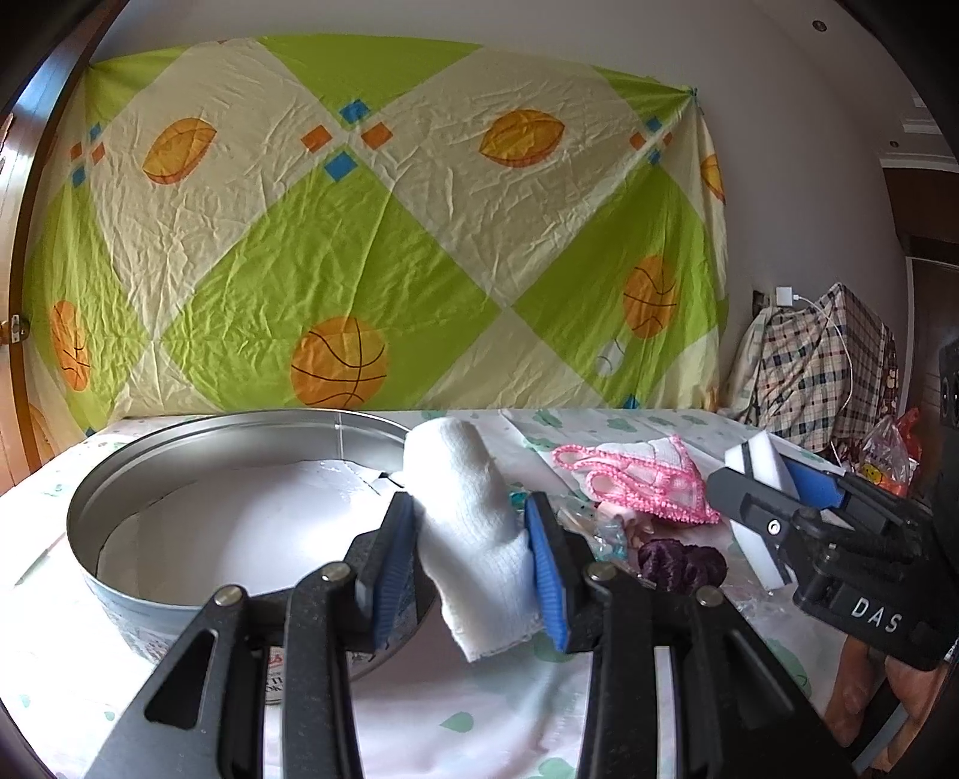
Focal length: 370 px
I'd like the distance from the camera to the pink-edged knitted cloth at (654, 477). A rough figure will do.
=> ~0.23 metres
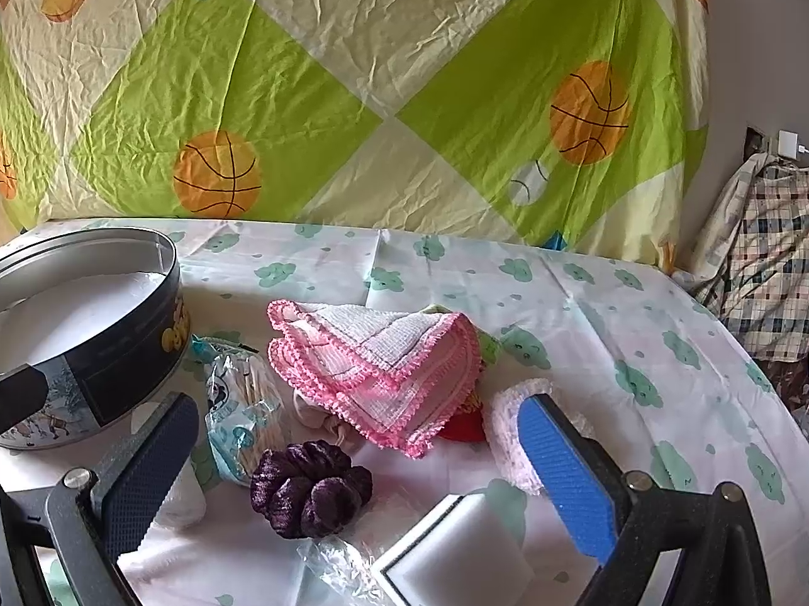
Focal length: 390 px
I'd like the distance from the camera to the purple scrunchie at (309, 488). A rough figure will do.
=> ~0.16 metres
